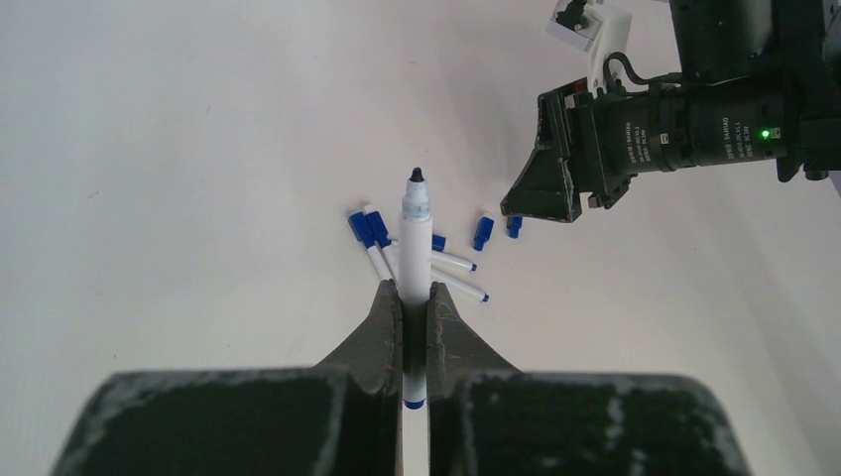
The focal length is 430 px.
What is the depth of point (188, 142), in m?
0.365
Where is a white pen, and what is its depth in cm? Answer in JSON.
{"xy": [416, 223], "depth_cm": 11.1}
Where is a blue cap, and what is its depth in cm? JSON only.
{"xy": [360, 227], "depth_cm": 37.4}
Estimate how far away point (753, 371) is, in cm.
46.6
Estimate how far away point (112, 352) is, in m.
0.294
